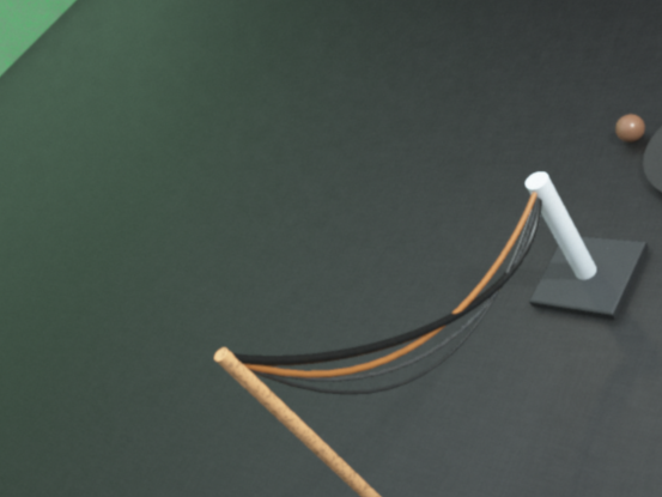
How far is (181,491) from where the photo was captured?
117.8cm

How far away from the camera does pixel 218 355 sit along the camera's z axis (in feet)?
2.078

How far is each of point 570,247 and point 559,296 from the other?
76 millimetres

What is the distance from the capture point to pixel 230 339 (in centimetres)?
136.5

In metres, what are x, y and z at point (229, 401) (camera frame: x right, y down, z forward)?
(-0.162, 0.244, 1.256)

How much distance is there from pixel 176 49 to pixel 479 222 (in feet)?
5.534

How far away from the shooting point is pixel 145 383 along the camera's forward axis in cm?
141.4

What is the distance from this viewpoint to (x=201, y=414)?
4.171 ft

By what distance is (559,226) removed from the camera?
3.127 feet

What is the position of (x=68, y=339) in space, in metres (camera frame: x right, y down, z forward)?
(-0.556, 0.193, 1.676)

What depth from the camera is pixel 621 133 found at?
3.731 feet

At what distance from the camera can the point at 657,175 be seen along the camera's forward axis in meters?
1.066

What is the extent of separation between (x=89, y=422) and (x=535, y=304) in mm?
843

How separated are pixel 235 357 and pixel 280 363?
0.162 ft

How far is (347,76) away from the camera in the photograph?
179.7 cm

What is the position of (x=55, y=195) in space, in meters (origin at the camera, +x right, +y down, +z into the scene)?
(-0.803, -0.153, 2.295)
